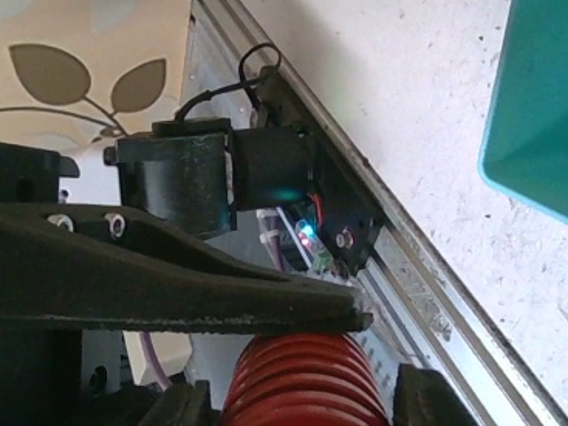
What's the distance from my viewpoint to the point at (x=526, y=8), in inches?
7.9 in.
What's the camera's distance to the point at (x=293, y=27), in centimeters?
49.3 cm.
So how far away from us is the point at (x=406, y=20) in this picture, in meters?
0.360 m.
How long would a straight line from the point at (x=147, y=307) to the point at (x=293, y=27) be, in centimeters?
41.4 cm.
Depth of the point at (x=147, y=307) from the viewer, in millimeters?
118 mm.
